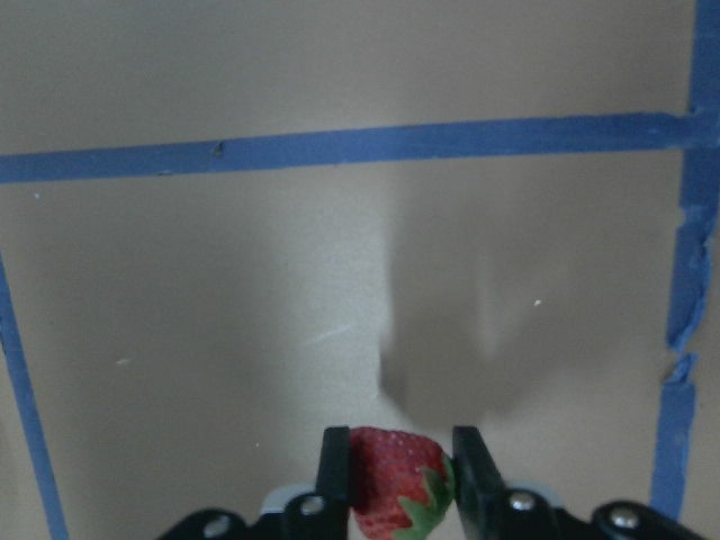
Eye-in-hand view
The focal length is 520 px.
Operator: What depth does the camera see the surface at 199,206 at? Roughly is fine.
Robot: 172 mm
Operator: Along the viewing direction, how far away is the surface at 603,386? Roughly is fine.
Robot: 159 mm
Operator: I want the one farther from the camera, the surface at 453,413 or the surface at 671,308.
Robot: the surface at 453,413
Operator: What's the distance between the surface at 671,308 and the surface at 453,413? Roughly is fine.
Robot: 72 mm
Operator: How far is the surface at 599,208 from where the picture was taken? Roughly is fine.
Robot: 145 mm
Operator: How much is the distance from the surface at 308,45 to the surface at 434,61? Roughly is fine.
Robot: 37 mm
